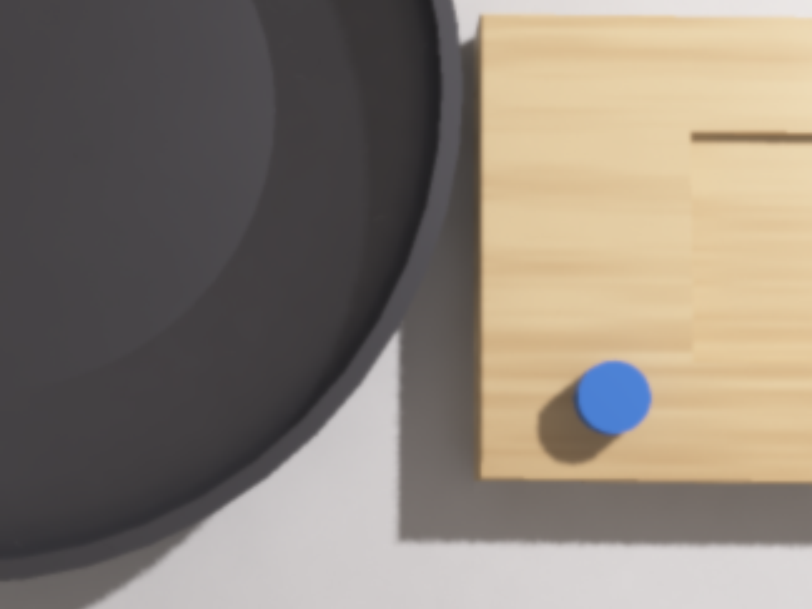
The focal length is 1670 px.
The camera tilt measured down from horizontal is 83°.
